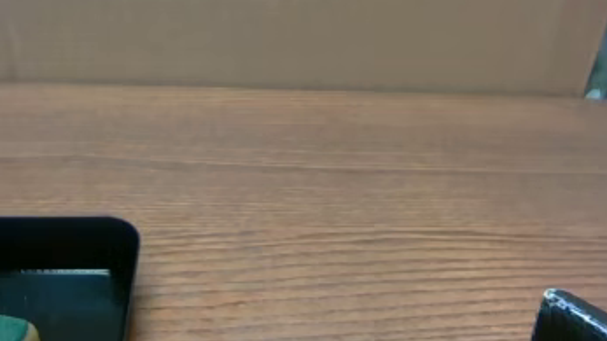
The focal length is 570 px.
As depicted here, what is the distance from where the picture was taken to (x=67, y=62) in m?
0.58

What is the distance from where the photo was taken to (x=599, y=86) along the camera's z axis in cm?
72.5

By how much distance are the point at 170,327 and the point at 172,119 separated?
26.1 cm

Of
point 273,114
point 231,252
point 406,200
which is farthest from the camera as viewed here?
point 273,114

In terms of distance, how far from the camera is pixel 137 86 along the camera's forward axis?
605 mm

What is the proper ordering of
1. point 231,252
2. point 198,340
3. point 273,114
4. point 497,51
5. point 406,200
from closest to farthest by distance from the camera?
point 198,340 → point 231,252 → point 406,200 → point 273,114 → point 497,51

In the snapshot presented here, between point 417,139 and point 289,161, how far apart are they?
0.14 m

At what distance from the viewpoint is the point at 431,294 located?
14.91 inches

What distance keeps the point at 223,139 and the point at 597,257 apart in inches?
12.32

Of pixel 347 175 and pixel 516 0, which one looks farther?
pixel 516 0

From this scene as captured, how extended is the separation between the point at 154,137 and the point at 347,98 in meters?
0.22

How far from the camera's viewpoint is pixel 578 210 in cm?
48.2

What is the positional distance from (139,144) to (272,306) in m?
0.22

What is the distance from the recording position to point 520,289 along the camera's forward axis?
392 mm

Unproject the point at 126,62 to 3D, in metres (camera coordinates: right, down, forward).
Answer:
(-0.192, -0.117, 0.594)

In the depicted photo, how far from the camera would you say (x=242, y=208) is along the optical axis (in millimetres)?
435

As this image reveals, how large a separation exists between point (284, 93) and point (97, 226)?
12.90 inches

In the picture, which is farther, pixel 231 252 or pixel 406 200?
pixel 406 200

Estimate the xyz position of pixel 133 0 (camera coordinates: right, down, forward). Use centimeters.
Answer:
(-17.4, -17.4, 55.7)

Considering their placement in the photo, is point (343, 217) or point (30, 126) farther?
point (30, 126)

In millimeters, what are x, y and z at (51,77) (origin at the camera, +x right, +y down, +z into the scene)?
(-274, -100, 590)

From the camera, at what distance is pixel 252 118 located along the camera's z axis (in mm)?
565

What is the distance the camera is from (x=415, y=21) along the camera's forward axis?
2.032 feet
